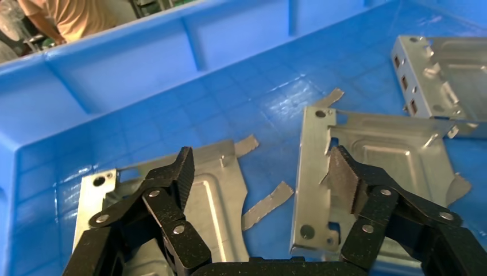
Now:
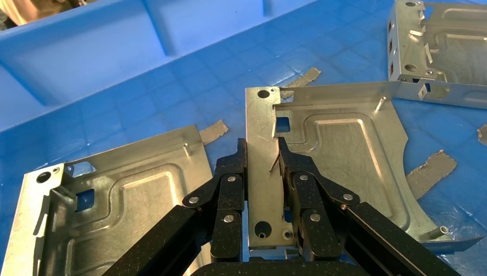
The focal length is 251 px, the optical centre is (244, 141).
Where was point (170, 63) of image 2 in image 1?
[202, 77]
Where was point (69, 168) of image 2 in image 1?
[118, 174]
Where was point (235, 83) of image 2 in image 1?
[263, 99]
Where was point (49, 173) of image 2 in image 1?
[103, 178]
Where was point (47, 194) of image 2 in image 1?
[104, 197]
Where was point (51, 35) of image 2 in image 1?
[102, 52]
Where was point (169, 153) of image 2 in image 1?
[205, 163]
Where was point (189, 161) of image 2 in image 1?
[224, 172]
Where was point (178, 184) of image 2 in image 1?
[215, 193]
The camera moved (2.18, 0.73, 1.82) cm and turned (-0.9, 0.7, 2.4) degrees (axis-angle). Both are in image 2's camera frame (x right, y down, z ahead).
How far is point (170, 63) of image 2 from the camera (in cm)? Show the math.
In image 1: (202, 77)
Lens distortion: small
Without the rotation = (202, 77) rotated by (0.9, -0.7, -2.4) degrees = (196, 75)
Shift in x = 196 - 170 = 26 px
Pixels from centre = 196 - 244 = -48 px
Depth = (focal length × move right - pixels from centre × move ahead) / shift = (251 × 2.18 - (-48) × 1.82) / 26 = (547.18 - (-87.36)) / 26 = 634.54 / 26 = 24.4 cm
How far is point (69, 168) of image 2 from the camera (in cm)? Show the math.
In image 1: (118, 174)
Lens distortion: small
Without the rotation = (118, 174) rotated by (0.9, -0.7, -2.4) degrees = (116, 176)
Shift in x = 116 - 69 = 47 px
Pixels from centre = 116 - 244 = -128 px
Depth = (focal length × move right - pixels from centre × move ahead) / shift = (251 × 2.18 - (-128) × 1.82) / 47 = (547.18 - (-232.96)) / 47 = 780.14 / 47 = 16.6 cm
